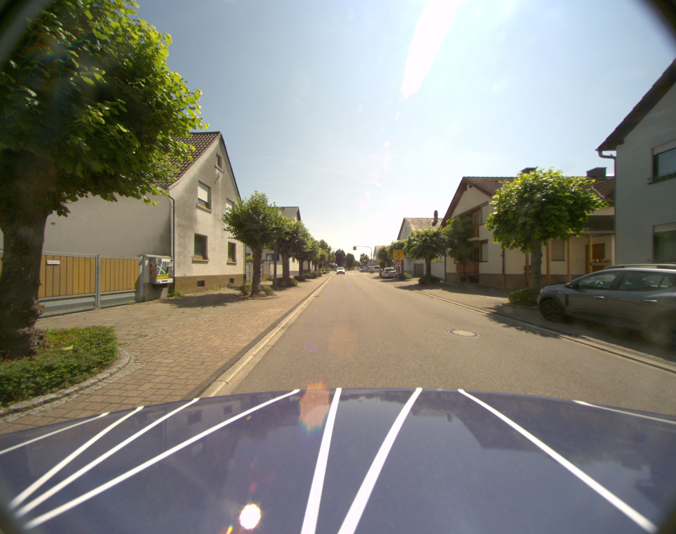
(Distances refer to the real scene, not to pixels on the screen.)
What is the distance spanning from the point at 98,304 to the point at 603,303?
529 inches

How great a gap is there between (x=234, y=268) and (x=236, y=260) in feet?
2.08

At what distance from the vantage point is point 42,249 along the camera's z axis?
33.8ft

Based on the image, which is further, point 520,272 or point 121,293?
point 520,272

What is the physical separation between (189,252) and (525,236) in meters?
14.4

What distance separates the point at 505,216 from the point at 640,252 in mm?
4698

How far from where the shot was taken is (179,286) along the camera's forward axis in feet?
36.0

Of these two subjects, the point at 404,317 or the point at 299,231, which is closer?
the point at 404,317

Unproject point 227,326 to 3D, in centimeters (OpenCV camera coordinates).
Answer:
(-313, 158, 664)

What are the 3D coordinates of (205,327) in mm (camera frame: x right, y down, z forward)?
(-3604, 1556, 6387)

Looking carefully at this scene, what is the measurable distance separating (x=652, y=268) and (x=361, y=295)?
11333mm

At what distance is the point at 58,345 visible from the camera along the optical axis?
3679 millimetres

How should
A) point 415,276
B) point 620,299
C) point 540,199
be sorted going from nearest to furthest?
point 620,299, point 540,199, point 415,276

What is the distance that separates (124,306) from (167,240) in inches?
127

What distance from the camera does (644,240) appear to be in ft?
27.1

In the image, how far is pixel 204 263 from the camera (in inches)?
508

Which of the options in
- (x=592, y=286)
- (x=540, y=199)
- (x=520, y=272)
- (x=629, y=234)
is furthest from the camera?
(x=520, y=272)

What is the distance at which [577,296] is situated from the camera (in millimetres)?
5831

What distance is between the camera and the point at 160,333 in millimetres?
5714

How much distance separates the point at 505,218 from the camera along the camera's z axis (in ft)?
29.2

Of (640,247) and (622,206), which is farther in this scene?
(622,206)

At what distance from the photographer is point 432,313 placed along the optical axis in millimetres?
9139

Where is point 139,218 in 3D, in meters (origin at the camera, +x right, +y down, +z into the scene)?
(-8.60, -2.19, 10.23)
